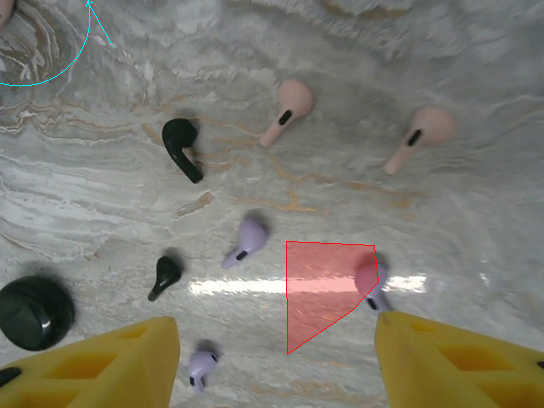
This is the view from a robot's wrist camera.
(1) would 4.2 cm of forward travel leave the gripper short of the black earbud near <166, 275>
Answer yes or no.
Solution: yes
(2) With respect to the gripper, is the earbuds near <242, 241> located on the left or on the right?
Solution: left
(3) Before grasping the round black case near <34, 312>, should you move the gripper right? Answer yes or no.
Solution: no
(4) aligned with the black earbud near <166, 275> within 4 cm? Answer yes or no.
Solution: no
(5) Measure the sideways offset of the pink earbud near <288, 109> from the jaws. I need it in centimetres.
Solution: right by 0.5
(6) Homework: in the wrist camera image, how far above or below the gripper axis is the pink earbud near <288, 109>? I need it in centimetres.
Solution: up by 4.7
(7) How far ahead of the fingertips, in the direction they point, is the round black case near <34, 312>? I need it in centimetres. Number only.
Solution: 8.5
